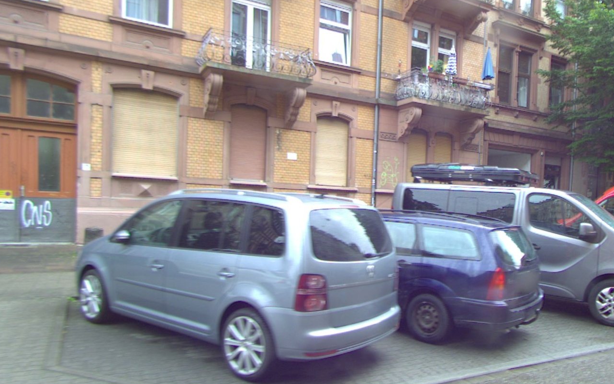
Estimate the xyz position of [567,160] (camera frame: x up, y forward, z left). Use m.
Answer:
(1.41, 19.76, -11.57)

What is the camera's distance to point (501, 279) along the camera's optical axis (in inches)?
198

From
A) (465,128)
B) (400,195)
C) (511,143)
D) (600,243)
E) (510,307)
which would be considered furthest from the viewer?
(511,143)

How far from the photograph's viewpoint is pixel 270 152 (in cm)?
1445

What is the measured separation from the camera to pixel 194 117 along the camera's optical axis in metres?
13.6

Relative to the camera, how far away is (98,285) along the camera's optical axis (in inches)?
229

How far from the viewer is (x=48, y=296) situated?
6.81m

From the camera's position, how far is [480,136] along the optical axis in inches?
701

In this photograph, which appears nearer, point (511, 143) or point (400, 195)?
point (400, 195)

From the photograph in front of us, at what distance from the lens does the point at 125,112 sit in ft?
43.2

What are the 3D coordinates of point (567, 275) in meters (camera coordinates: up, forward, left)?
(-1.20, 6.62, -3.93)

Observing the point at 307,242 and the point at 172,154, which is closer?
the point at 307,242

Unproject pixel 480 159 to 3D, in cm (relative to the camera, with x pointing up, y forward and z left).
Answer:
(125, 1777, -676)

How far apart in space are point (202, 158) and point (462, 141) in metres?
9.34

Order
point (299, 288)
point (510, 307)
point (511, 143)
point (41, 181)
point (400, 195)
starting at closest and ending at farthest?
point (299, 288) → point (510, 307) → point (400, 195) → point (41, 181) → point (511, 143)

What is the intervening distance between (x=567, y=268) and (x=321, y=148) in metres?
9.69

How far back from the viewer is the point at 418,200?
8511 mm

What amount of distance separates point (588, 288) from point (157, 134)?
11070 mm

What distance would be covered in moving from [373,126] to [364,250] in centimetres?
1163

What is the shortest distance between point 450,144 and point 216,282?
46.8 ft

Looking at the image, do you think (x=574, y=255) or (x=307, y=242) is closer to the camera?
(x=307, y=242)

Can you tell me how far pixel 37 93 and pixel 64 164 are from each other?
352cm

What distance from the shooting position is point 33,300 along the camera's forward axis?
21.8 ft
